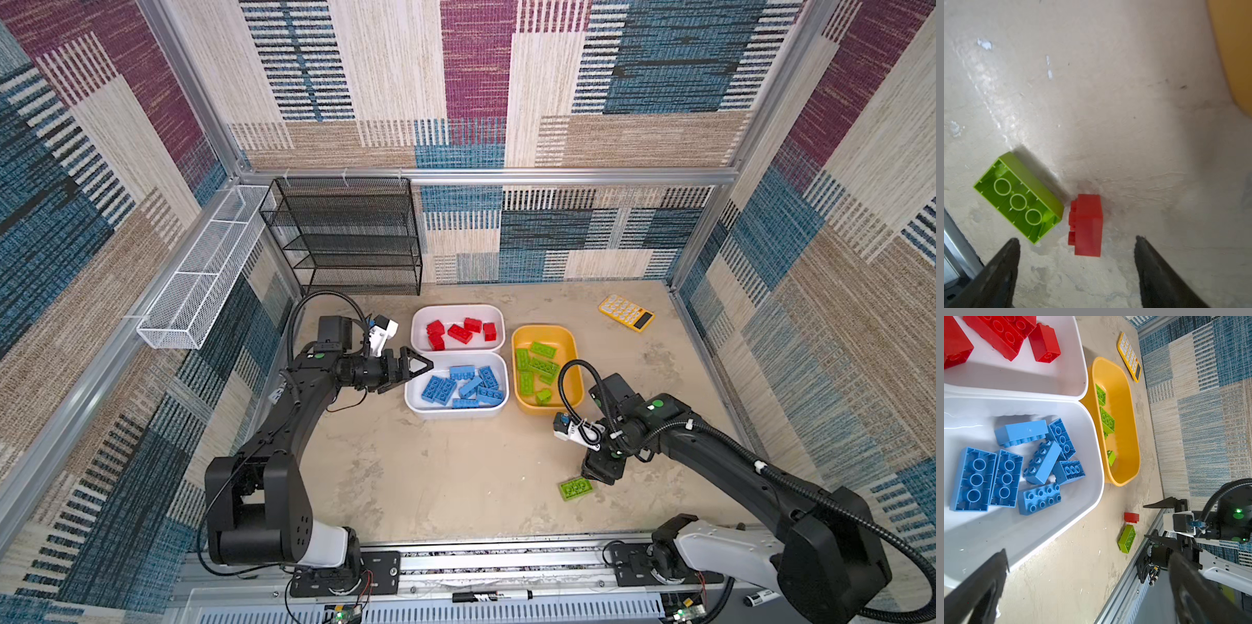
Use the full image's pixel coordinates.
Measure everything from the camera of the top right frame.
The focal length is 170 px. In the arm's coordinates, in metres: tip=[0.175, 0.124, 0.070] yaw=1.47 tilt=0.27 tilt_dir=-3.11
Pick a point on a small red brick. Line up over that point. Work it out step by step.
Small red brick: pixel (1087, 225)
Spot straight below the gripper: (1077, 218)
Gap right in the image: about 0.007 m
Gap up in the image: about -0.004 m
Image right, in the arm's axes = (cos(yaw), sin(yaw)) = (cos(1.47), sin(1.47)) = (0.101, 0.995)
Image up, in the arm's axes = (-sin(yaw), cos(yaw)) = (-0.995, 0.101)
Move = gap right * image right + gap up * image up = 0.007 * (0.101, 0.995) + (-0.004) * (-0.995, 0.101) = (0.005, 0.007) m
New position = tip + move = (0.175, 0.124) + (0.005, 0.007) = (0.180, 0.131) m
Length of the move = sqrt(0.005^2 + 0.007^2) = 0.009 m
Lined up to begin with (within 0.02 m)? 0.009 < 0.02, so yes
